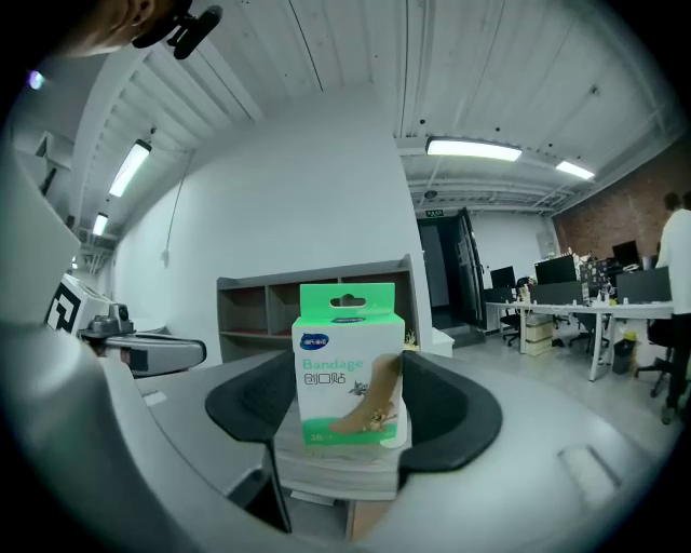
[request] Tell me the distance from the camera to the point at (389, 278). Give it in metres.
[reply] 0.654
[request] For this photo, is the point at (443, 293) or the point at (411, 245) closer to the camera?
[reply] point at (411, 245)
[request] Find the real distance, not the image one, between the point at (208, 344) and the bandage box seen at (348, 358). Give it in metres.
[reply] 1.182
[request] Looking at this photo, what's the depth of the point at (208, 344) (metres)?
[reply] 0.788
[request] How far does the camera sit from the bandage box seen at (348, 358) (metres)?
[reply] 0.084
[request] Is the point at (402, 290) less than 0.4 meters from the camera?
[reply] no
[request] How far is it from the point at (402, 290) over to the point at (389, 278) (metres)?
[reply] 0.072
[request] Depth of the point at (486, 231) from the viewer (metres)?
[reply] 2.831
